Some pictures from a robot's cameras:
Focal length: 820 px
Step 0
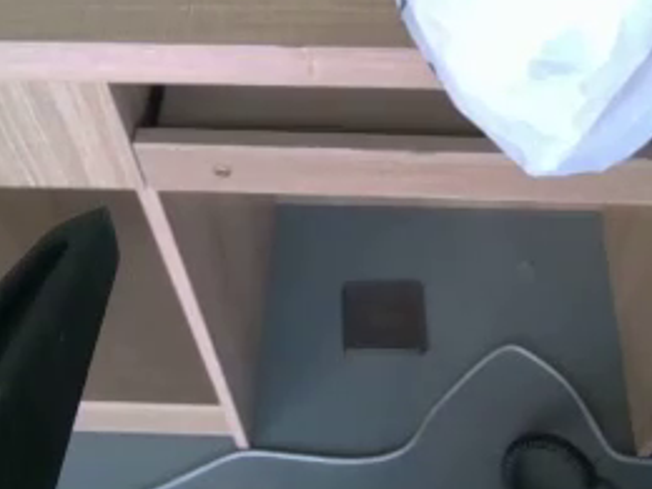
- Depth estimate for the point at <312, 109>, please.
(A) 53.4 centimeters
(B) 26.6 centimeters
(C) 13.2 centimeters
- A
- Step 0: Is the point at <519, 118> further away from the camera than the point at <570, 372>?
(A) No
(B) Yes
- A
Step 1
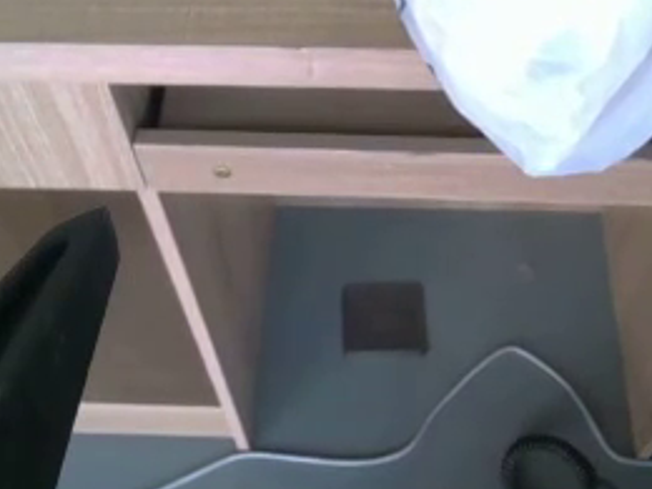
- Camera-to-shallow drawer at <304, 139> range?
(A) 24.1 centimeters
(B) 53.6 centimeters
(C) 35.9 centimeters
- B
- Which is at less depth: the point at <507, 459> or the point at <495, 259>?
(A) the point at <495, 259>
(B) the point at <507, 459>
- B
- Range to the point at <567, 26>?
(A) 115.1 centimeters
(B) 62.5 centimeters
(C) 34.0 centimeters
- C
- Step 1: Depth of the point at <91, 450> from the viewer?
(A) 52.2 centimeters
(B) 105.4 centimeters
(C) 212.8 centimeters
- B
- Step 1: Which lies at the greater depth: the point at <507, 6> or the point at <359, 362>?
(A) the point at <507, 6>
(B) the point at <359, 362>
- B
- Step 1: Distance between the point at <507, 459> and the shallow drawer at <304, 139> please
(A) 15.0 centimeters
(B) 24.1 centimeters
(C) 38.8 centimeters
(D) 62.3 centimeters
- D
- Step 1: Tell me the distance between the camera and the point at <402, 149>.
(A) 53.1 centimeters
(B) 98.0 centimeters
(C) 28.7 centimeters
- A
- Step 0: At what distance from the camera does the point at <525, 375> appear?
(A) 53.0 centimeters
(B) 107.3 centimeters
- B
